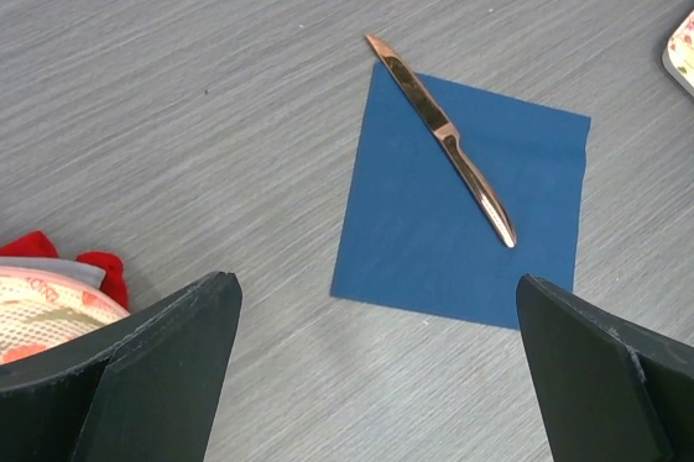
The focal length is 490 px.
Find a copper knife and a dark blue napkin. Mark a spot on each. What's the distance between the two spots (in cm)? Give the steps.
Copper knife: pixel (443, 130), depth ≈ 41.0 cm
Dark blue napkin: pixel (421, 251), depth ≈ 39.0 cm
Gap across the image ≈ 10.3 cm
Depth gap = 41.0 - 39.0 = 2.0 cm
Straight-line distance = √(gap across the image² + depth gap²) = √(10.3² + 2.0²) = 10.5 cm
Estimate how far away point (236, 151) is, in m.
0.377
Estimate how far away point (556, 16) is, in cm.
45.8
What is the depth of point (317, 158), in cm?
38.8
